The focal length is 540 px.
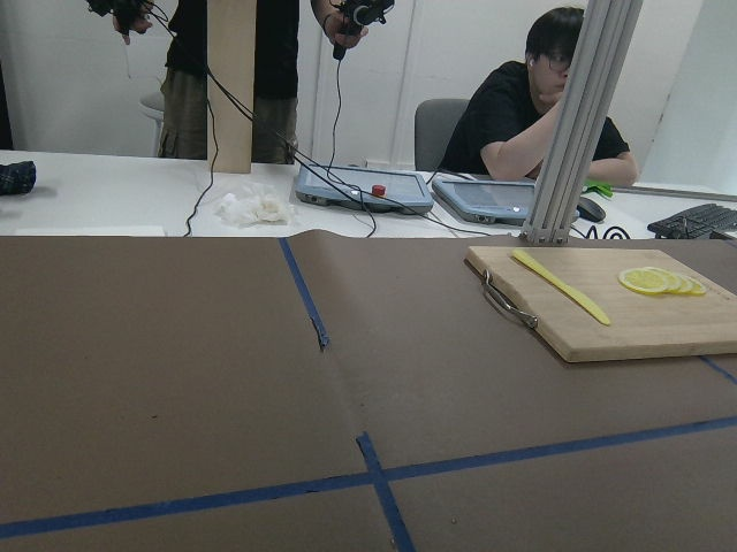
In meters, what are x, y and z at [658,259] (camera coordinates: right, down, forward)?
(0.418, -0.029, 0.773)

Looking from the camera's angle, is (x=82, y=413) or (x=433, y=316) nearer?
(x=82, y=413)

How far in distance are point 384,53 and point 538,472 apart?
95.76 inches

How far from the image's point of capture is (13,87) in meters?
2.100

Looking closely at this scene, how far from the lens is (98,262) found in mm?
573

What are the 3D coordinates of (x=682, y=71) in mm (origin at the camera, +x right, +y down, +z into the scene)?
(1333, -884, 2270)

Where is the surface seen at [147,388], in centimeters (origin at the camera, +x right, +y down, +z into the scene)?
(-17.0, 8.4, 41.2)

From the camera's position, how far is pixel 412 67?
8.437ft

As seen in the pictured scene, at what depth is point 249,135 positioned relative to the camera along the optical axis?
3.949 ft

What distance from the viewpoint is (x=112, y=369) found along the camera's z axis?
42.5cm

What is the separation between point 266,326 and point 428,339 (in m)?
0.158

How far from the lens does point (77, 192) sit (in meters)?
1.004

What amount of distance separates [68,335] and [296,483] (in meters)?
0.249

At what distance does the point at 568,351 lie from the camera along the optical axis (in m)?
0.519

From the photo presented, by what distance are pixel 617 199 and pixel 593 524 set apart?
1.333 metres

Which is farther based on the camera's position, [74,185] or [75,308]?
[74,185]

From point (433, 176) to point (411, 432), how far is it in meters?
1.074

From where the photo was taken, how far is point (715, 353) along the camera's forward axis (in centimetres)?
57.7

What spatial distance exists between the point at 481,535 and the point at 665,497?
15.1 cm

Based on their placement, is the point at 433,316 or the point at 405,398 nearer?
the point at 405,398

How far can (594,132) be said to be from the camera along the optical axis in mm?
736

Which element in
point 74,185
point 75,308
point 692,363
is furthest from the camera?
point 74,185

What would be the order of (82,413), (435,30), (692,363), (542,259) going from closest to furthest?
(82,413), (692,363), (542,259), (435,30)
